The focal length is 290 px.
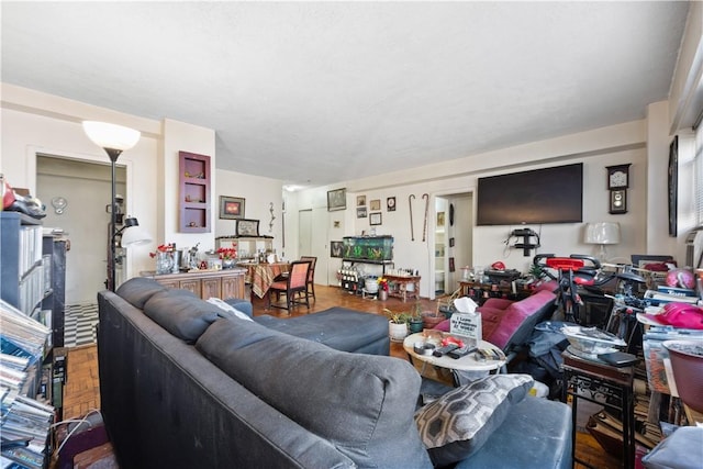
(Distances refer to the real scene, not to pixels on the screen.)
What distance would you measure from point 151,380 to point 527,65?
10.4 feet

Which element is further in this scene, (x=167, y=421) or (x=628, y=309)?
(x=628, y=309)

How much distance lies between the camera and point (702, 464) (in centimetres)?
59

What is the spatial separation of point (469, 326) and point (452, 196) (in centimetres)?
454

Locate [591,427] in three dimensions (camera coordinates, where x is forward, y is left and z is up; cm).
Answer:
(173, -143, -115)

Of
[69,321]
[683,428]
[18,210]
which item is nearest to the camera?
[683,428]

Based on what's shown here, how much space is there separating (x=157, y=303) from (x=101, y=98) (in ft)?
9.38

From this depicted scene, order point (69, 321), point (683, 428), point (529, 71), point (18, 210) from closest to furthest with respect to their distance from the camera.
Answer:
point (683, 428) < point (18, 210) < point (529, 71) < point (69, 321)

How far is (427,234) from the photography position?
232 inches

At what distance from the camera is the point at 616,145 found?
369 centimetres

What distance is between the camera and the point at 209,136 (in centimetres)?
386

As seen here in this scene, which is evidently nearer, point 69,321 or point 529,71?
point 529,71

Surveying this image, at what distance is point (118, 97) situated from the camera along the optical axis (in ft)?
9.70

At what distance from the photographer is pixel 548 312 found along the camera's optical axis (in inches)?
105

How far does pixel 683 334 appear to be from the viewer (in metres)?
1.31

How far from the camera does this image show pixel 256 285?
4.84 metres

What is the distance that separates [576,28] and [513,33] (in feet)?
1.30

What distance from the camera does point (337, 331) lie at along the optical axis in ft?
7.24

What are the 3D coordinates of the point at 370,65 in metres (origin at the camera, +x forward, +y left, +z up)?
(2.38, -0.16, 1.38)

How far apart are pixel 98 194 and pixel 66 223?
662 mm

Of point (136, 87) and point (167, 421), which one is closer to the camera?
point (167, 421)

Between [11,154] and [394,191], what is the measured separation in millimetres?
5642

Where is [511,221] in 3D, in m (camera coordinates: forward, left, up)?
(4.61, -2.53, 0.21)
